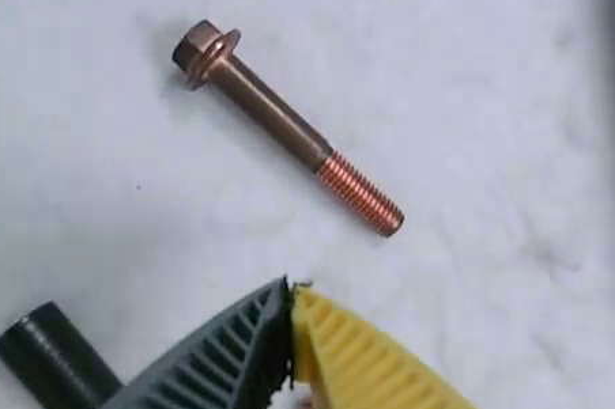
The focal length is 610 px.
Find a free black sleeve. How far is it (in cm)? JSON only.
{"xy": [53, 366], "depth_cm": 15.3}
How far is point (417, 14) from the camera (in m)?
0.175
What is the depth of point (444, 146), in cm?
17.6
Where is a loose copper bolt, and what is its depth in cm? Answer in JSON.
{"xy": [285, 125], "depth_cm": 16.4}
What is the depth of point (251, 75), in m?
0.163
